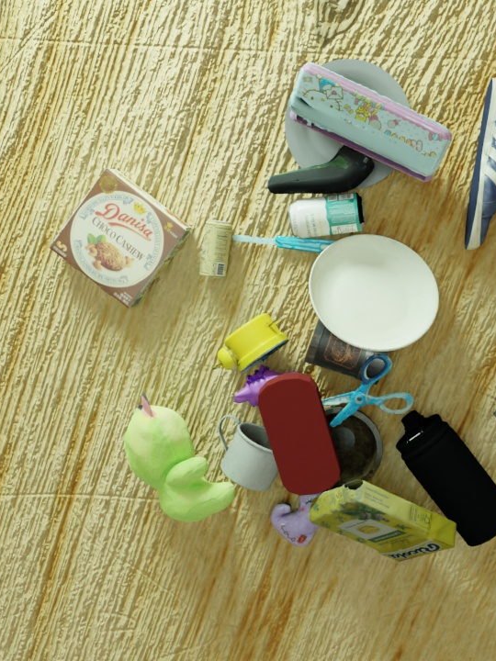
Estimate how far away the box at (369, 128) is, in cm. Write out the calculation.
Edge pixels: (293, 88), (443, 158)
Physical span: about 21.9 cm
Span in pixels = sqrt((443 - 293)^2 + (158 - 88)^2) = 166 px
Focal length: about 840 px
Depth = focal length * physical span / span in pixels = 840 * 21.9 / 166 = 110.8 cm
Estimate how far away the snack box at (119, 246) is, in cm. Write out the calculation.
Edge pixels: (78, 207), (162, 268)
Physical span: about 14.9 cm
Span in pixels = sqrt((162 - 78)^2 + (268 - 207)^2) = 104 px
Depth = focal length * physical span / span in pixels = 840 * 14.9 / 104 = 120.3 cm
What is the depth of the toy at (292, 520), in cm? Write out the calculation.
Edge pixels: (300, 495), (300, 546)
Physical span: about 7.7 cm
Span in pixels = 546 - 495 = 51 px
Depth = focal length * physical span / span in pixels = 840 * 7.7 / 51 = 126.8 cm
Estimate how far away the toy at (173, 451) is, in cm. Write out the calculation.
Edge pixels: (141, 396), (226, 508)
Physical span: about 19.9 cm
Span in pixels = sqrt((226 - 141)^2 + (508 - 396)^2) = 141 px
Depth = focal length * physical span / span in pixels = 840 * 19.9 / 141 = 118.6 cm
